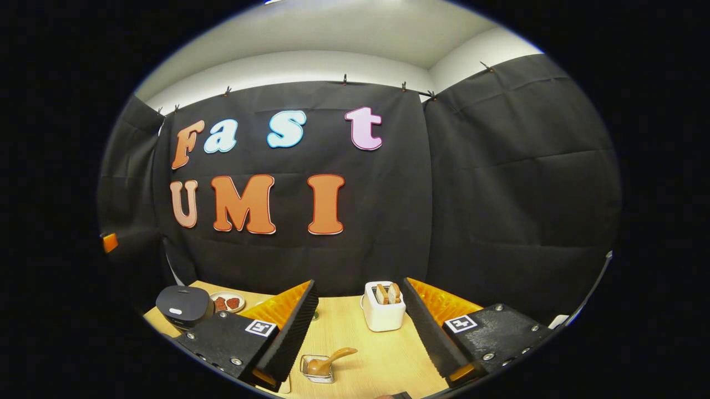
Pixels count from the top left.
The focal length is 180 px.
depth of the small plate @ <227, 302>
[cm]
Its depth is about 55.6cm.
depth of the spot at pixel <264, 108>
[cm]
Its depth is about 73.0cm.
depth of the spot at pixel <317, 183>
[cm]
Its depth is about 80.1cm.
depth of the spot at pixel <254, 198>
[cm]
Its depth is about 74.2cm.
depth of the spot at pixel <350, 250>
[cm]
Its depth is about 84.2cm.
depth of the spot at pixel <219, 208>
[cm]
Its depth is about 70.8cm.
